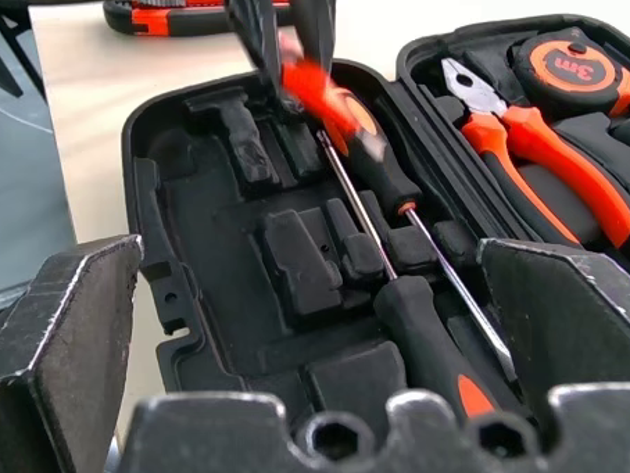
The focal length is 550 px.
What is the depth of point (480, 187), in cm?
24.7
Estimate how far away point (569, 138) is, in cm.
27.0
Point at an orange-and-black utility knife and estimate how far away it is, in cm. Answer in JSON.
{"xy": [168, 14], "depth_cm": 35.9}
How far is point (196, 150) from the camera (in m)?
0.290
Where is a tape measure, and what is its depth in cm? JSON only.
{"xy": [566, 74], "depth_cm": 29.3}
